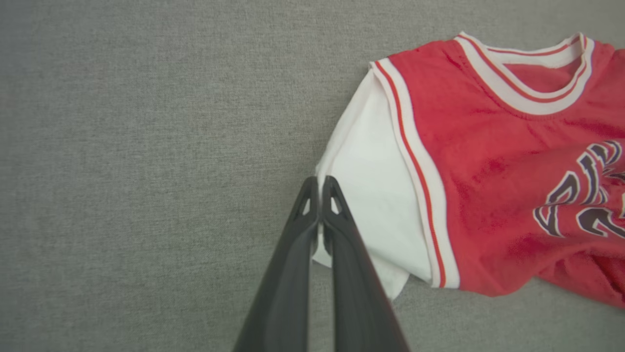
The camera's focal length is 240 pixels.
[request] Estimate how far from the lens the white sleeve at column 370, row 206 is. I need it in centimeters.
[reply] about 15.6 cm
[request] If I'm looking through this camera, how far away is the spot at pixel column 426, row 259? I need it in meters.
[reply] about 0.156 m
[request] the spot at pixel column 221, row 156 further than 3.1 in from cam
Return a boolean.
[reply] true
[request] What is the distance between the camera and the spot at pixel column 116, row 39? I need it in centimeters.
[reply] about 15.7 cm
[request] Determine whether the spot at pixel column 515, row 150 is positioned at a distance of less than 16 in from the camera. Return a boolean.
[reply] true
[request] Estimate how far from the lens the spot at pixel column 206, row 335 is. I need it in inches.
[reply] about 5.3 in
